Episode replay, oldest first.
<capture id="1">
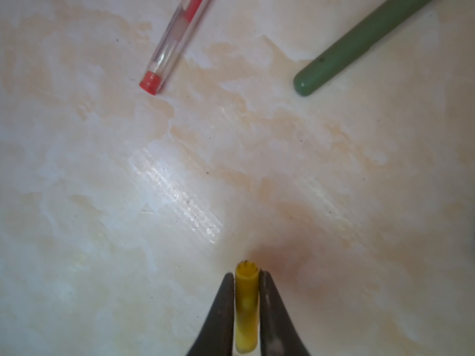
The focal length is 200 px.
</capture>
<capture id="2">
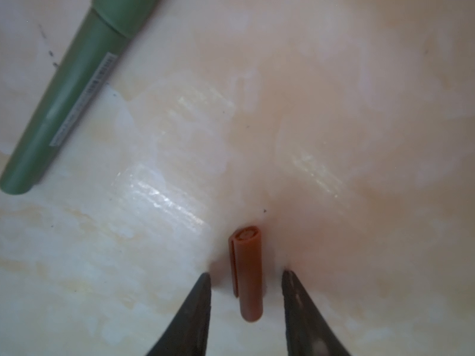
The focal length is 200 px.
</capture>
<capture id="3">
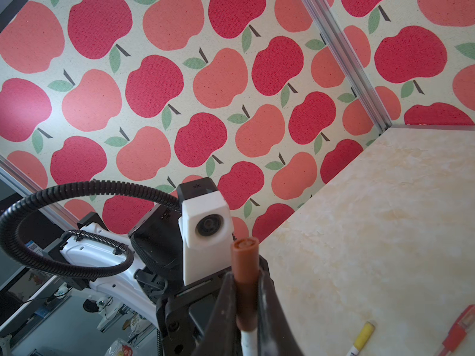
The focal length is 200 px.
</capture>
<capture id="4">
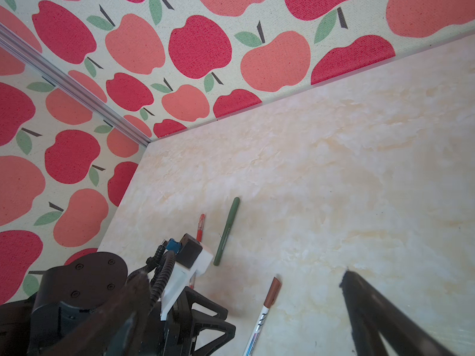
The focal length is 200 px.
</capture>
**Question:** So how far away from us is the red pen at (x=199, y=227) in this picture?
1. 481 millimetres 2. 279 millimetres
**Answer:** 1.

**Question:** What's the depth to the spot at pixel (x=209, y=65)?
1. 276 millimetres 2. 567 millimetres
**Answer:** 2.

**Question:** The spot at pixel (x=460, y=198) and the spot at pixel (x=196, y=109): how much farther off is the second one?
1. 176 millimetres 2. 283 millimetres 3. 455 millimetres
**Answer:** 3.

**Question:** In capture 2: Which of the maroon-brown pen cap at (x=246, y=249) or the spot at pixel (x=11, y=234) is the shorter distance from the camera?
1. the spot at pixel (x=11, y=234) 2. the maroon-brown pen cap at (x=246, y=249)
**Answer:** 2.

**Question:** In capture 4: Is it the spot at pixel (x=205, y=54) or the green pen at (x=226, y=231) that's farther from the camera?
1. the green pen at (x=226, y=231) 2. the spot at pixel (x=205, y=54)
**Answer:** 2.

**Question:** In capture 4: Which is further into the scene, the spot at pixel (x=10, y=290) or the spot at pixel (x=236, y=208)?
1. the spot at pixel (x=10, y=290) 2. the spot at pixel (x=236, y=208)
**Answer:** 1.

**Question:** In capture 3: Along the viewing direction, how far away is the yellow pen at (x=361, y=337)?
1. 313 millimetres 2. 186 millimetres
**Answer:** 1.

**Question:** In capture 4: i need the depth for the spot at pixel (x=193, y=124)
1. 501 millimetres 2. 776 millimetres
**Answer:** 2.

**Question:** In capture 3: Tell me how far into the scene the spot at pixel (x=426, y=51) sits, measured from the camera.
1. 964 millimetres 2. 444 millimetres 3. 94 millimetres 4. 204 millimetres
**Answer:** 2.

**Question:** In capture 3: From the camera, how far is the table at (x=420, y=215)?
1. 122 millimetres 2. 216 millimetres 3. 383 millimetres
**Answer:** 3.

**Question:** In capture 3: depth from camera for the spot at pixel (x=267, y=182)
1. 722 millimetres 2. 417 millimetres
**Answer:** 1.

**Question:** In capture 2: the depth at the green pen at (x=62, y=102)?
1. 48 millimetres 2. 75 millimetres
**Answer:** 2.

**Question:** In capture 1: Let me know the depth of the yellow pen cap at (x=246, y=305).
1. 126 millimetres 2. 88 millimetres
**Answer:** 2.

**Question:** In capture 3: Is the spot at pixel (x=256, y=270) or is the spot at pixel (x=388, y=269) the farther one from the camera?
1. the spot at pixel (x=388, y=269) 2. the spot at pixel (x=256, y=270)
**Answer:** 1.

